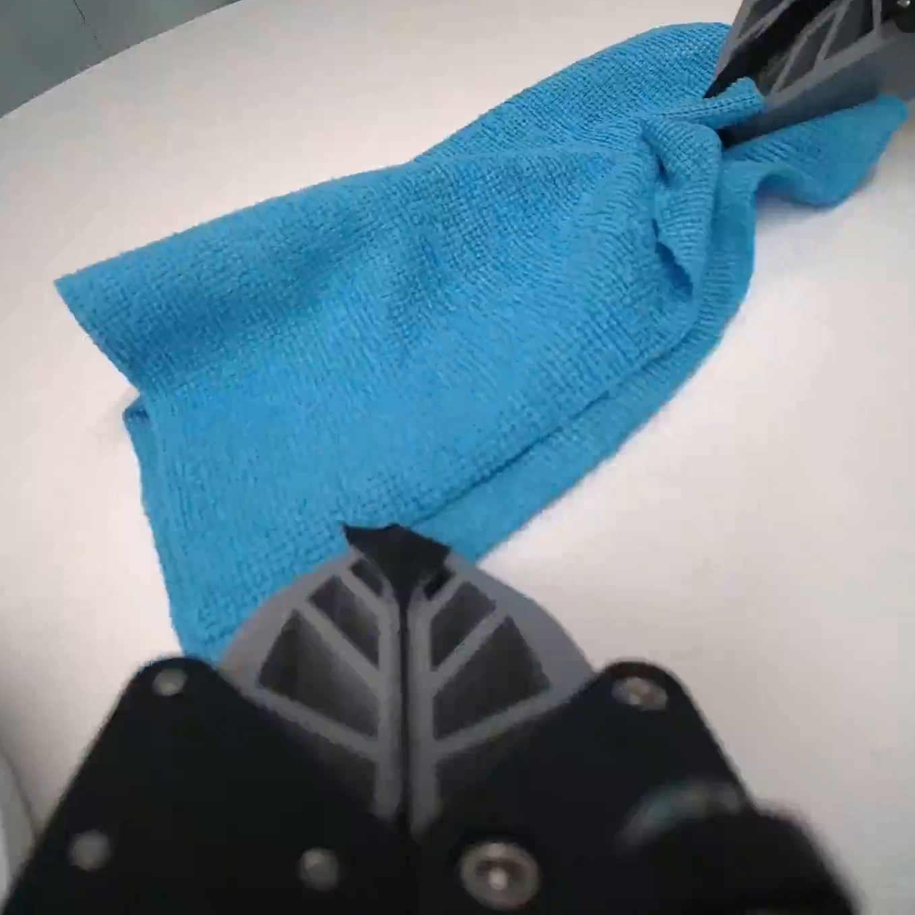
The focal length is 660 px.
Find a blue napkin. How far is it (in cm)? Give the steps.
Location: (419, 344)
Edge pixels: (140, 472), (873, 163)
Size in pixels = sqrt((873 - 140)^2 + (472 - 163)^2) = 795 px
True size ≈ 20.6 cm
Depth = focal length * true size / size in pixels = 660 * 20.6 / 795 = 17.1 cm
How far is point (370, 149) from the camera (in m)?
0.27
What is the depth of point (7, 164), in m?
0.49
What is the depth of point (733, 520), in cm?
11.2
